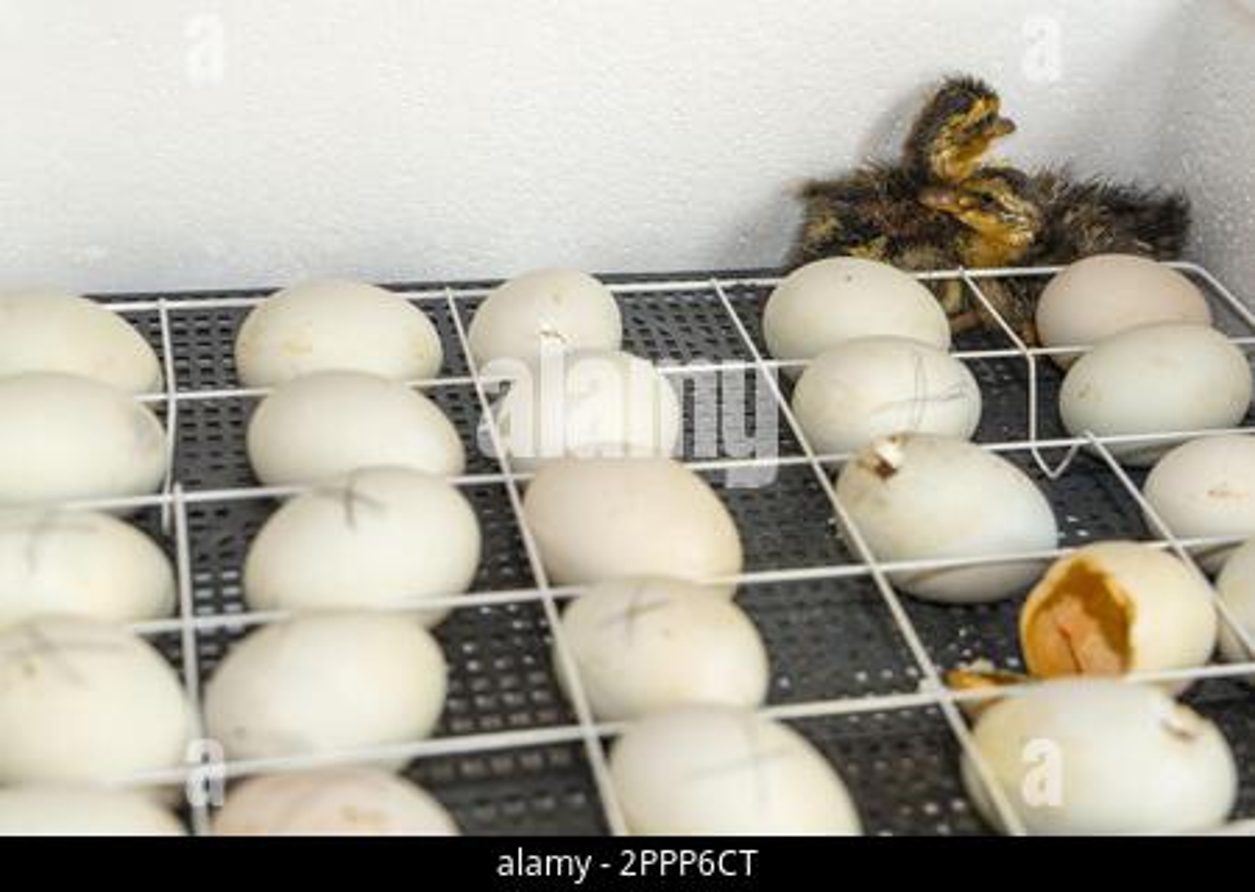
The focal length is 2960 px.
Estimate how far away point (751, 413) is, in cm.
87.6
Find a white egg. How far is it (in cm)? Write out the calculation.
Pixel: (1103, 762)
Opposite edges: (977, 745), (1236, 776)
Size in pixels = √((1236 − 977)² + (776 − 745)²) = 261 px
Physical size ≈ 6.3 cm
Distance from the camera = focal length × physical size / size in pixels = 2960 × 6.3 / 261 = 71.4 cm
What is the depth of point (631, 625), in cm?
72.9
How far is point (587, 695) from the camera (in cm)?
73.2
